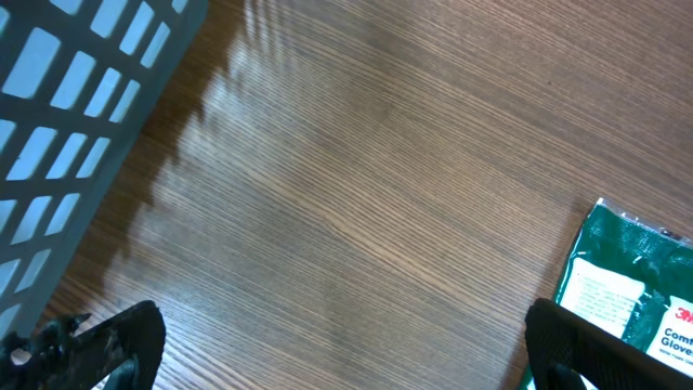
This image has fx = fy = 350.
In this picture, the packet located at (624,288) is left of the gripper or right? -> right
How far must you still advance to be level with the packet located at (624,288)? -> around 0.124 metres
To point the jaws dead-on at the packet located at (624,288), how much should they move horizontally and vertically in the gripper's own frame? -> right by 0.198 metres, down by 0.096 metres
